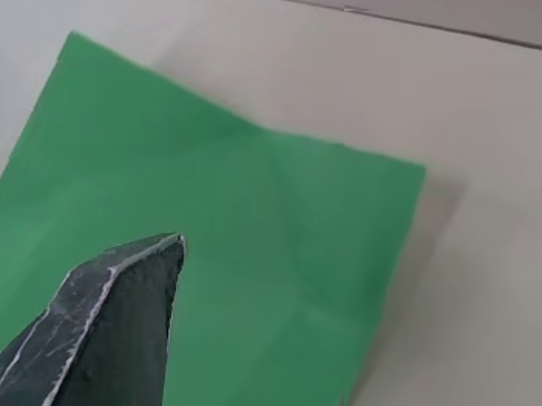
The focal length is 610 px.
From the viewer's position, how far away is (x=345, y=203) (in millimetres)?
188

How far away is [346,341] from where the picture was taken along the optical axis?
0.563ft

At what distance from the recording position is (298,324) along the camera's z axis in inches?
7.04

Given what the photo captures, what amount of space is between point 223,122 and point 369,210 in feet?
0.232

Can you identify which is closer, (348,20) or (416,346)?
(416,346)

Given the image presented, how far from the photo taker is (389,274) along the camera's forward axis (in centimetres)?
17.7

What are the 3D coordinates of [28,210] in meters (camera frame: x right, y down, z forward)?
(-0.093, 0.003, 0.245)

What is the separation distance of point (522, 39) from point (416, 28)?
4.1 cm

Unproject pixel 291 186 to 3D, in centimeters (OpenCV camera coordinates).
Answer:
(0.7, -0.6, 20.0)

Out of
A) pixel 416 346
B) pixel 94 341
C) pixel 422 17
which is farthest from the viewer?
pixel 422 17

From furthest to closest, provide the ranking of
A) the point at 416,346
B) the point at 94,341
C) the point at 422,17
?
1. the point at 422,17
2. the point at 416,346
3. the point at 94,341

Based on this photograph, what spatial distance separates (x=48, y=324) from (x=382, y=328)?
4.66 inches

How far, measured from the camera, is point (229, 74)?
0.824 feet

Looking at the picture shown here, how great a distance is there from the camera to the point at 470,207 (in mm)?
180

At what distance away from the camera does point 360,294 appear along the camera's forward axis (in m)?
0.176

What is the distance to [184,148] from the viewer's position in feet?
0.744

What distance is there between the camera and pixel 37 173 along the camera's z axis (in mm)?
249

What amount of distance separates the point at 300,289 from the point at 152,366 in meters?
0.100

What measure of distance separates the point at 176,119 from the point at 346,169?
7.4cm

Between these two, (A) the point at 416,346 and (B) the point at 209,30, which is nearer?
(A) the point at 416,346

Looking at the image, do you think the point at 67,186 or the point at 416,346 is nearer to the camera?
the point at 416,346

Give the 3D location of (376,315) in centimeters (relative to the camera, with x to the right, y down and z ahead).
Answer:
(3.0, 3.2, 17.3)

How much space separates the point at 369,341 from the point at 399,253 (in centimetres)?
2.8
